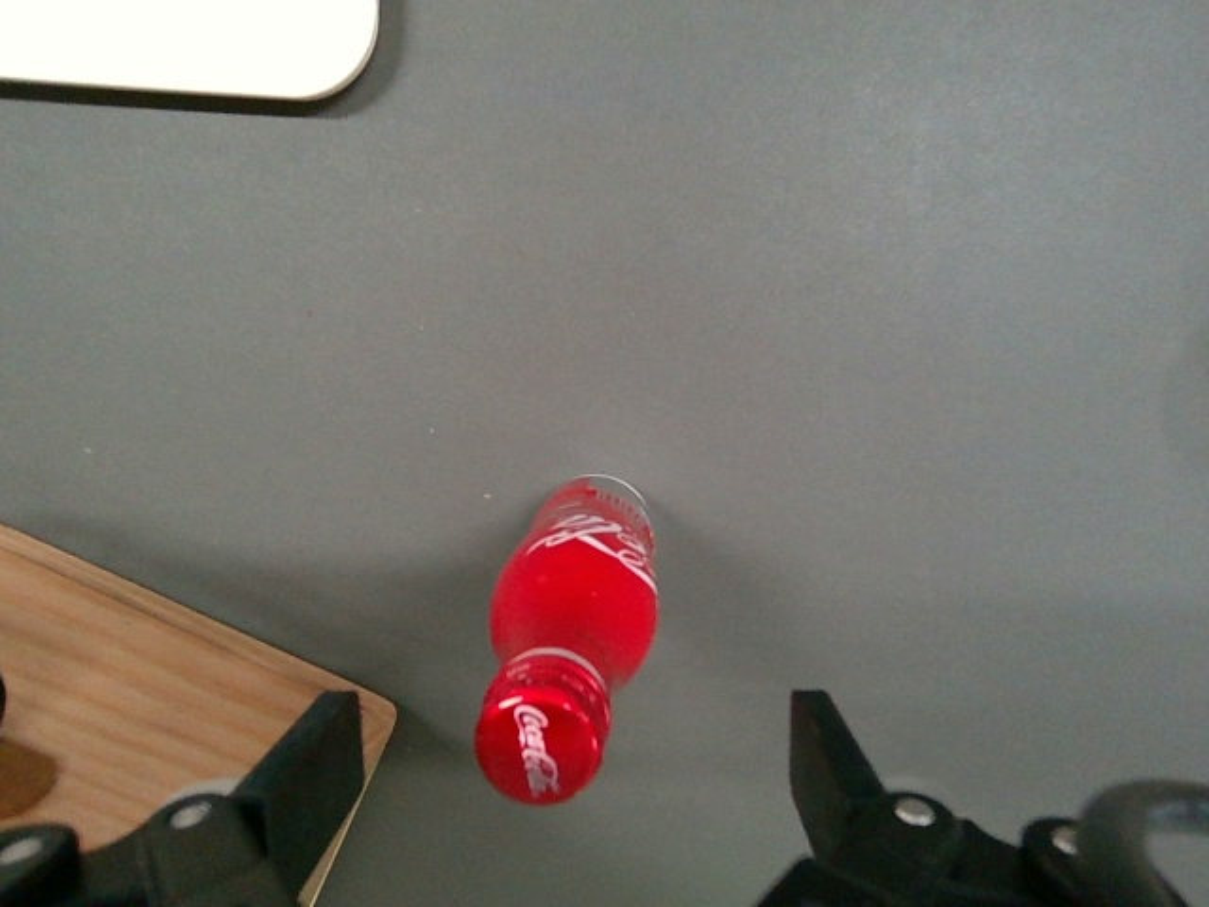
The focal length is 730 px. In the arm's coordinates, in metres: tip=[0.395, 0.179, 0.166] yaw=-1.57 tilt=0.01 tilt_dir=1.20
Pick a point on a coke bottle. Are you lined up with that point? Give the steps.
Coke bottle: at (573, 603)
Going straight down, the gripper lands at: (570, 688)
Gap right in the image ≈ -0.003 m
Gap up in the image ≈ 0.004 m
Image right, in the arm's axes = (cos(yaw), sin(yaw)) = (cos(-1.57), sin(-1.57)) = (0.001, -1.000)
Image up, in the arm's axes = (-sin(yaw), cos(yaw)) = (1.000, 0.001)
Move = gap right × image right + gap up × image up = -0.003 × (0.001, -1.000) + 0.004 × (1.000, 0.001) = (0.004, 0.003) m
New position = tip + move = (0.395, 0.179) + (0.004, 0.003) = (0.399, 0.182) m
Length of the move = √(0.004² + 0.003²) = 0.005 m
Lined up (within 0.02 m)? 0.005 < 0.02, so yes
